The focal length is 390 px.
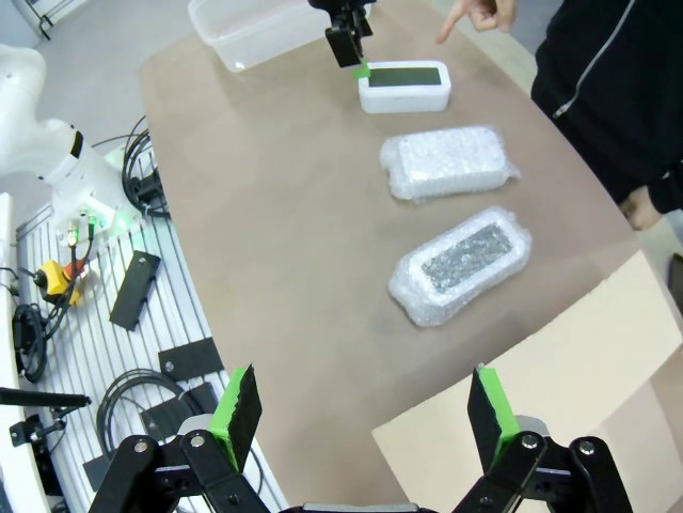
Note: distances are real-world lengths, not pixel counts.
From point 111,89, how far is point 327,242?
231.7 centimetres

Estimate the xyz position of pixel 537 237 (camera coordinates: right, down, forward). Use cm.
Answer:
(26.2, -3.6, 47.4)

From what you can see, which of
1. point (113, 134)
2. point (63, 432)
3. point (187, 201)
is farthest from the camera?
point (113, 134)

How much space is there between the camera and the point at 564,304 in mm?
442

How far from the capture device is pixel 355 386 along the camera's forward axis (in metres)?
0.44

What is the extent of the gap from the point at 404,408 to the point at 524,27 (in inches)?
88.75

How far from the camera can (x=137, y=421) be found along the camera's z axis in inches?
23.14

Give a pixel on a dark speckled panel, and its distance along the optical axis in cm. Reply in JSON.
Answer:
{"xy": [461, 264], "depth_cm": 42.2}

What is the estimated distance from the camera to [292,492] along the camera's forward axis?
40.4cm

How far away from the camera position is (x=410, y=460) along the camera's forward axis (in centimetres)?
29.9

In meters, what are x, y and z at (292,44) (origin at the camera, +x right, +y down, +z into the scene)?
(-0.088, -0.394, 0.613)

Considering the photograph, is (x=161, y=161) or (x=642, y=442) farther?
(x=161, y=161)

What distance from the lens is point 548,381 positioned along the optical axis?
30.8 cm

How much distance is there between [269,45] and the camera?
58.7cm

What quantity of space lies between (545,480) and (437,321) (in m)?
0.34

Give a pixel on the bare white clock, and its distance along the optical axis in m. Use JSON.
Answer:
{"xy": [404, 84], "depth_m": 0.521}

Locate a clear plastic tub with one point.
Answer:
[257,26]

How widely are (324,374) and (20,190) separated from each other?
98.09 inches

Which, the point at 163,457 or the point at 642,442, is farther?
the point at 642,442

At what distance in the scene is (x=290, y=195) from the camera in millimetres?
533
